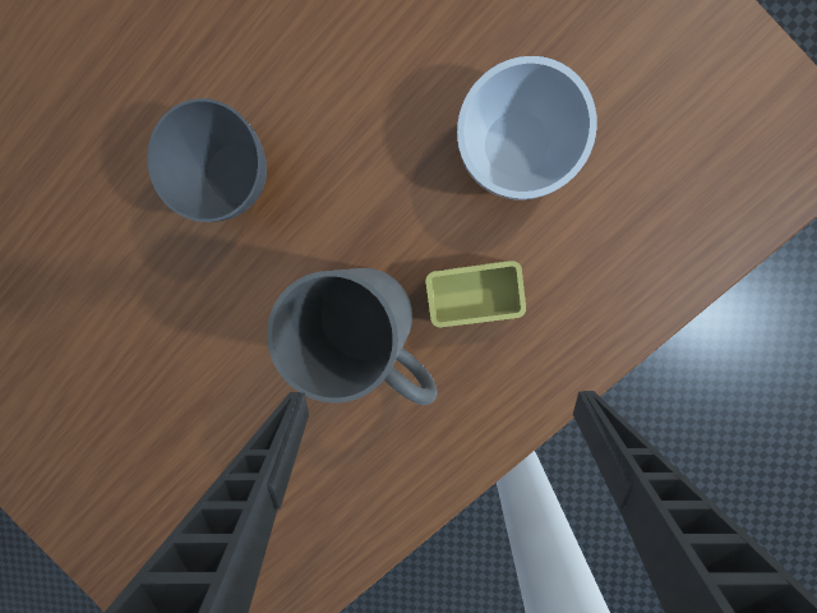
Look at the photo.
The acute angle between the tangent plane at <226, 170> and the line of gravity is 90 degrees.
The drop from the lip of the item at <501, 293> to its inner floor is 1.7 centimetres.
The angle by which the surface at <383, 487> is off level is 0 degrees.
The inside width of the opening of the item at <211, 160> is 7.7 centimetres.
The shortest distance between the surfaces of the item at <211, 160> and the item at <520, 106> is 13.1 centimetres.
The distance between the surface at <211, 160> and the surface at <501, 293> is 24.6 centimetres.
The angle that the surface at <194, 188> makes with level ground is 60 degrees.
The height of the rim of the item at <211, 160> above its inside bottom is 4.0 centimetres.
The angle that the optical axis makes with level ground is 82 degrees.
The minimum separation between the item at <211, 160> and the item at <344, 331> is 7.1 centimetres.
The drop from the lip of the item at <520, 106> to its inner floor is 3.4 centimetres.
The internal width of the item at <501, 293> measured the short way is 3.3 centimetres.
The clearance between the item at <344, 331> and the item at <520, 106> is 8.9 centimetres.
